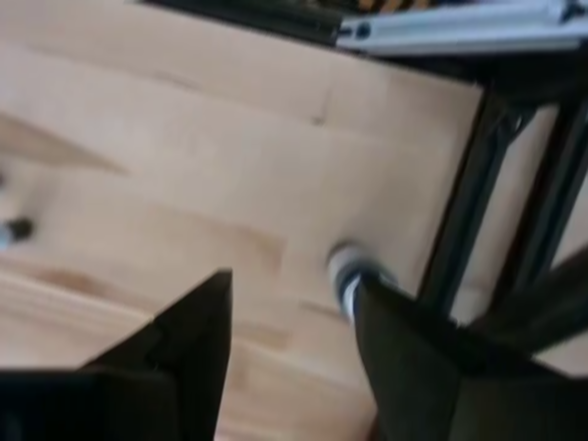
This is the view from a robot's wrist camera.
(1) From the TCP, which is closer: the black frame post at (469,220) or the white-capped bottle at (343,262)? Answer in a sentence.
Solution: Closer one's the white-capped bottle.
